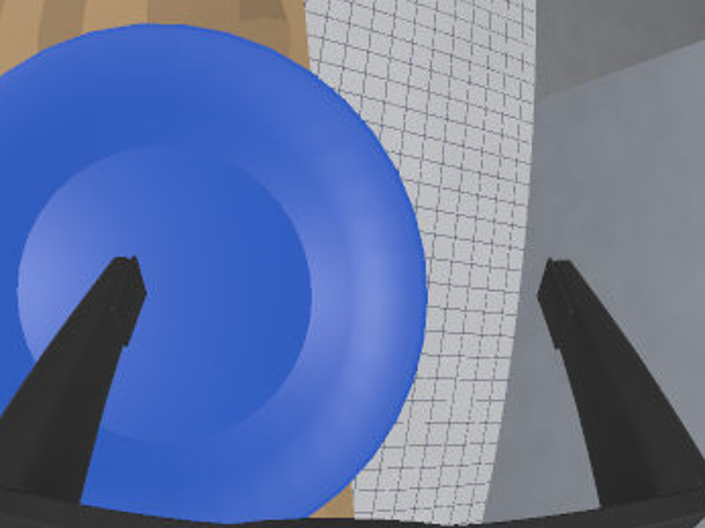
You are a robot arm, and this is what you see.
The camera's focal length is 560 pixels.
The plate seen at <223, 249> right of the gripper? No.
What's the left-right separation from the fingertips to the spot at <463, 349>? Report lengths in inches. 2.6 inches to the right.
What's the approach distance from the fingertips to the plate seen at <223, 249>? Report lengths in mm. About 79 millimeters.
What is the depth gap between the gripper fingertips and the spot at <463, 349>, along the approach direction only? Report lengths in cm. About 8.4 centimeters.
